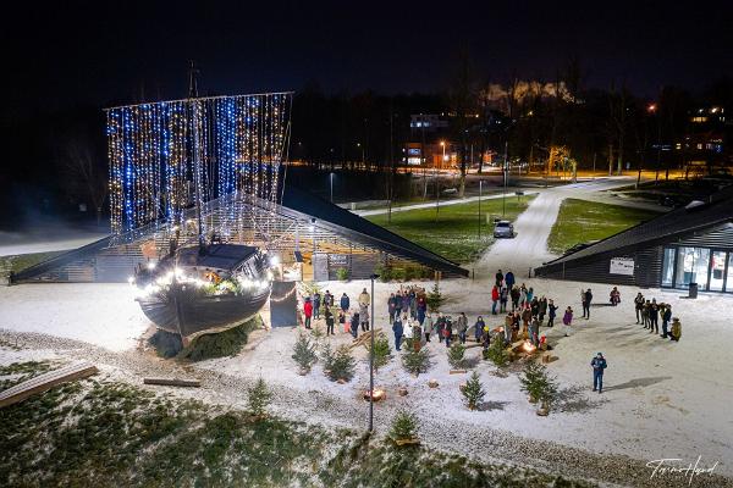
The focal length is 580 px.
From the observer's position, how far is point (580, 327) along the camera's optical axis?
2345cm

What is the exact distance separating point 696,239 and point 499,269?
33.7 ft

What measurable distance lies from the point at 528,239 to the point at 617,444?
96.2ft

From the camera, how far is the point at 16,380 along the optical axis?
19250mm

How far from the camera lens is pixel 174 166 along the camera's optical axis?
36.0 m

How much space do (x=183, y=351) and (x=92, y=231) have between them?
32887mm

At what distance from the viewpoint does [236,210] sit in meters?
31.2

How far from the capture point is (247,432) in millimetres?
15883

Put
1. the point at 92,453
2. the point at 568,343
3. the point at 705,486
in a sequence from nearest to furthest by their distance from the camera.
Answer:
the point at 705,486, the point at 92,453, the point at 568,343

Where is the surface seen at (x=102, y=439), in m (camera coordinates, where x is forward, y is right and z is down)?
(15.87, -7.21, 5.35)

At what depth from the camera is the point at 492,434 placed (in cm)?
1527

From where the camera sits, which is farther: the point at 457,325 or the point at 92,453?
the point at 457,325

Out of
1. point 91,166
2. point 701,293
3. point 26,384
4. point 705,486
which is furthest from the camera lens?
point 91,166

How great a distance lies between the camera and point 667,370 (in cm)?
1919

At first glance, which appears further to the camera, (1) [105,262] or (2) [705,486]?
(1) [105,262]

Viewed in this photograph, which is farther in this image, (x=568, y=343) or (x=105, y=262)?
(x=105, y=262)

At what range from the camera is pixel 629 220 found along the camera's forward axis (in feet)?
171

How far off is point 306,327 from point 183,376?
5.86 m

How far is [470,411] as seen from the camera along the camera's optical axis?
54.4ft

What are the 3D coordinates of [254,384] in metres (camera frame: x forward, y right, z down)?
(18.53, -3.56, 4.49)

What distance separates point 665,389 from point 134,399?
53.0 ft

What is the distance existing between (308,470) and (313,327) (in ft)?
32.4

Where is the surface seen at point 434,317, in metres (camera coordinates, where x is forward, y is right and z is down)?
(25.06, 2.92, 3.18)
